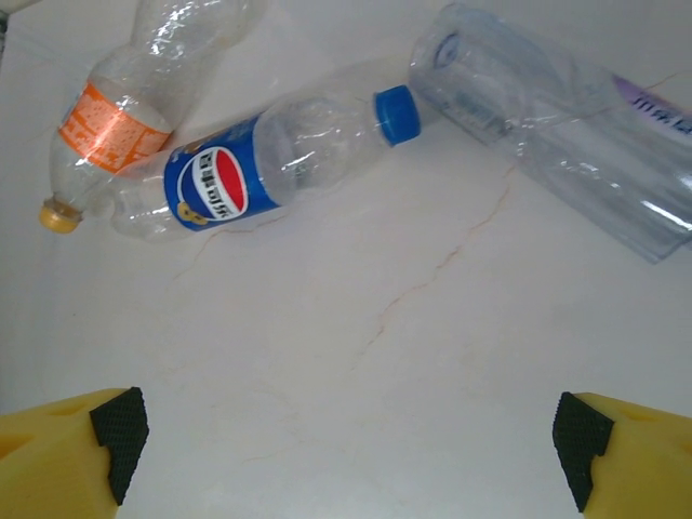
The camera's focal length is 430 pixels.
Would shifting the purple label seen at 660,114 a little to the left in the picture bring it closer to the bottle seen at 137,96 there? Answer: yes
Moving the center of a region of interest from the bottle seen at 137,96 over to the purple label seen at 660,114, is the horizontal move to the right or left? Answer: right
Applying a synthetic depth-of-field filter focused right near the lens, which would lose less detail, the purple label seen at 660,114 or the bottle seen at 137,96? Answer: the purple label
